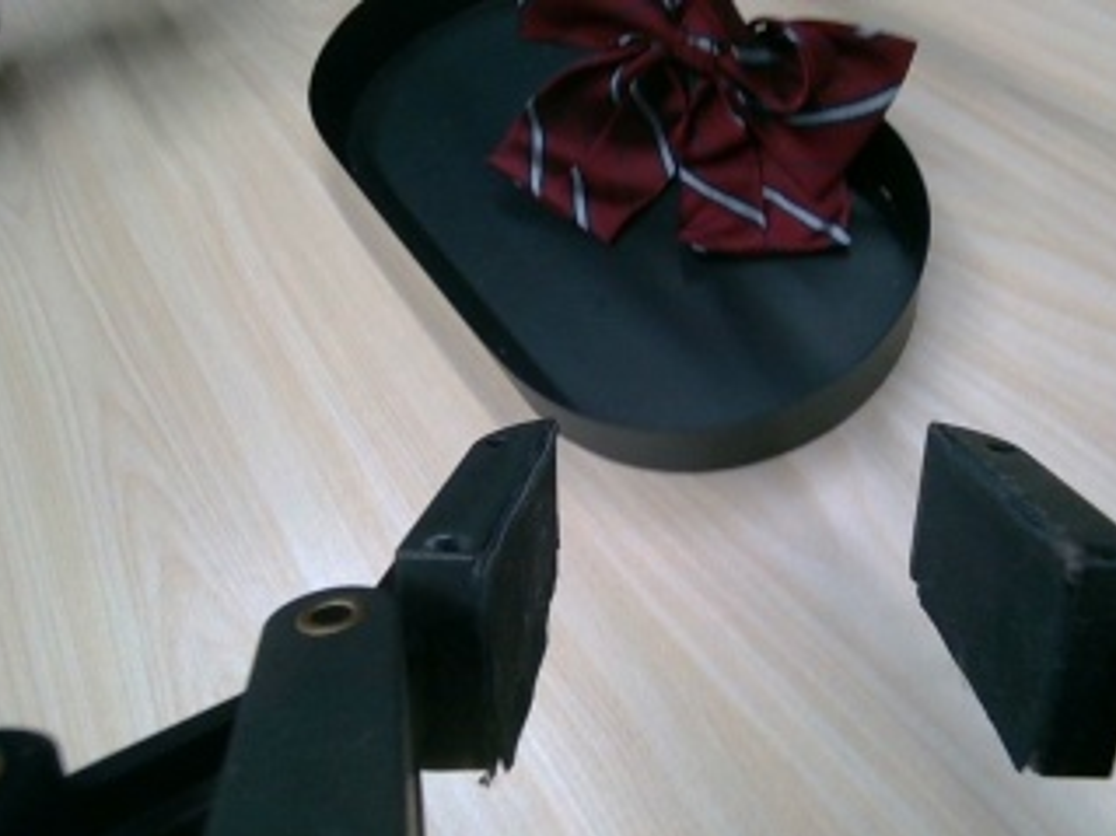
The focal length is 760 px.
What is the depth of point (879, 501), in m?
0.227
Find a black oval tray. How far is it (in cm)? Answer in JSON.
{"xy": [694, 358], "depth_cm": 26.1}
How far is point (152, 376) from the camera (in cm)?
30.0
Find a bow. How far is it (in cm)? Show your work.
Pixel: (718, 103)
Edges: (536, 94), (852, 157)
Apparent size = √((852 − 536)² + (157 − 94)²) = 322 px
Real size ≈ 12.0 cm
Depth = focal length × real size / apparent size = 760 × 12.0 / 322 = 28.3 cm
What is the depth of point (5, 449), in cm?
29.4
